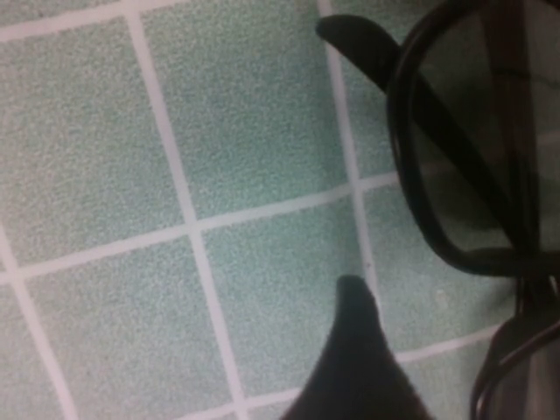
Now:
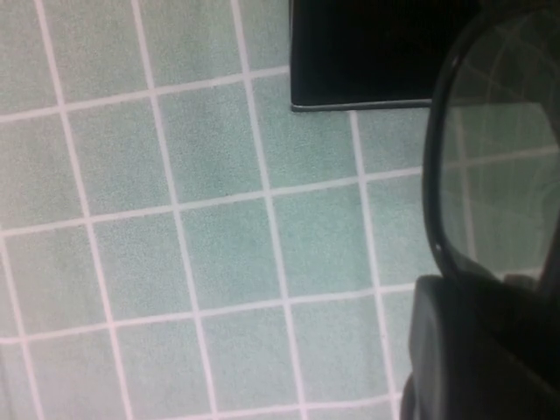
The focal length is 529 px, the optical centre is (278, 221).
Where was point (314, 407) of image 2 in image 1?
[262, 402]
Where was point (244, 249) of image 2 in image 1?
[96, 134]
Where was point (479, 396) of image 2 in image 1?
on the gripper
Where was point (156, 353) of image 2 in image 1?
out of view
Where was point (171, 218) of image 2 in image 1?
out of view
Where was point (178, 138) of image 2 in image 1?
out of view
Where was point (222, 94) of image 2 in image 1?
out of view
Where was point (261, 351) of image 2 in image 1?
[156, 325]
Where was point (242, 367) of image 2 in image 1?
[124, 358]
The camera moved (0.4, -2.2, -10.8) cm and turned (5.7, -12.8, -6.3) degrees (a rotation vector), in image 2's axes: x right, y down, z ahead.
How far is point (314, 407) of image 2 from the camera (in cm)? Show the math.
Match in image 1: (262, 402)
Lens distortion: small
Without the rotation = (262, 402) rotated by (-5.7, 12.8, 6.3) degrees = (359, 470)
Parallax in y = 470 - 407 = 63 px
Pixels from centre = 470 - 221 = 249 px
Depth = (focal length · move down - pixels from centre · move ahead) / parallax = (529 · (-2.2) - 249 · (-10.8)) / 63 = (-1163.8 - (-2689.2)) / 63 = 1525.4 / 63 = 24.2 cm
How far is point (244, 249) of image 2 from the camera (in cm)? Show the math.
Match in image 1: (96, 134)
Lens distortion: small
Without the rotation = (96, 134) rotated by (-5.7, 12.8, 6.3) degrees = (229, 178)
Parallax in y = 178 - 249 = -71 px
Pixels from centre = 178 - 221 = -43 px
Depth = (focal length · move down - pixels from centre · move ahead) / parallax = (529 · (-2.2) - (-43) · (-10.8)) / (-71) = (-1163.8 - 464.4) / (-71) = -1628.2 / (-71) = 22.9 cm
